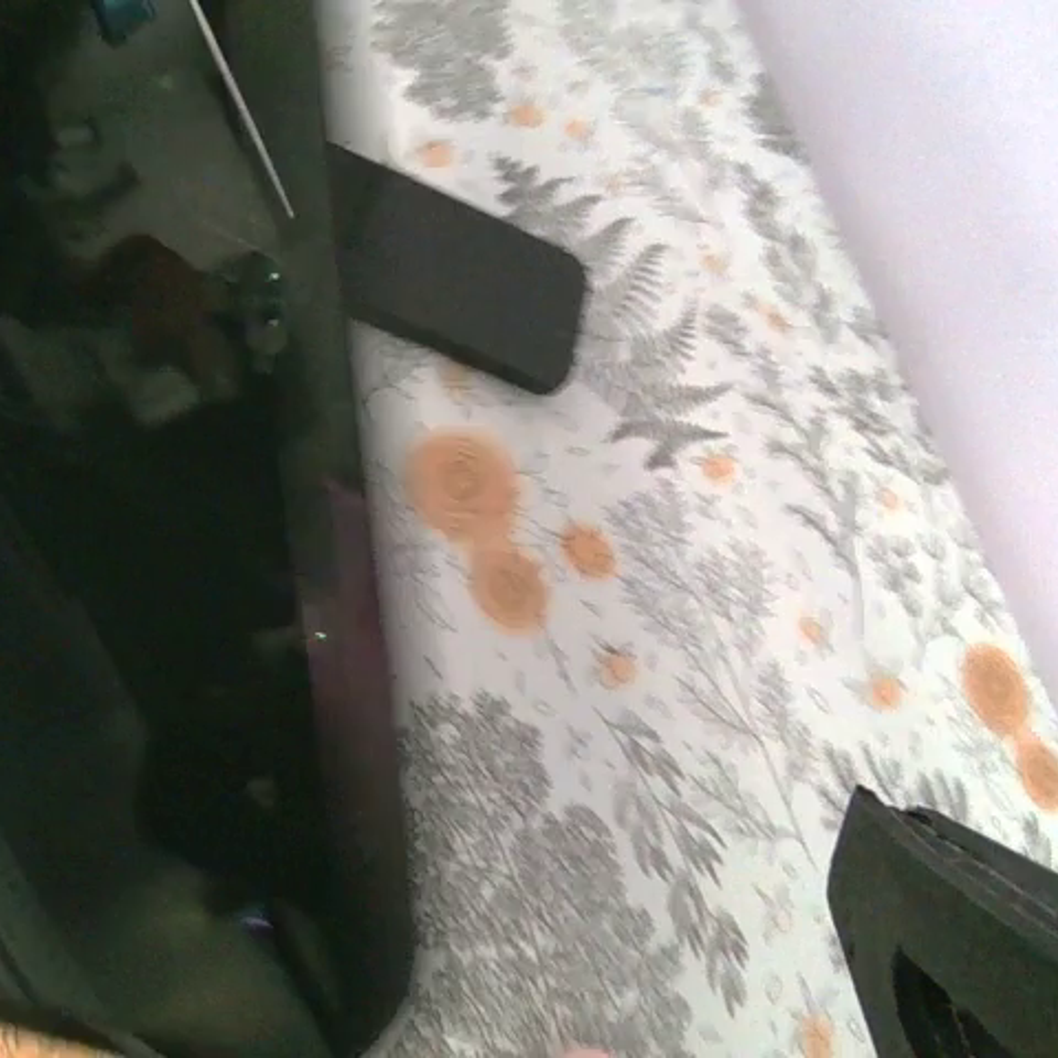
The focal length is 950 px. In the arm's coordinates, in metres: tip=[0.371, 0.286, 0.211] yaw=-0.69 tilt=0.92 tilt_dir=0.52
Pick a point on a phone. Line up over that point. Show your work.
Phone: pixel (470, 287)
Spot straight below the gripper: (137, 909)
Error right in the image ≈ 0.101 m
Error up in the image ≈ 0.229 m
Image right, in the arm's axes = (cos(yaw), sin(yaw)) = (cos(-0.69), sin(-0.69)) = (0.771, -0.637)
Image up, in the arm's axes = (-sin(yaw), cos(yaw)) = (0.637, 0.771)
Move = error right × image right + error up × image up = 0.101 × (0.771, -0.637) + 0.229 × (0.637, 0.771) = (0.224, 0.112) m
Target = tip + move = (0.371, 0.286) + (0.224, 0.112) = (0.595, 0.398) m
Distance to move = √(0.224² + 0.112²) = 0.250 m
Lined up to begin with (within 0.02 m)? 0.250 ≥ 0.02, so no
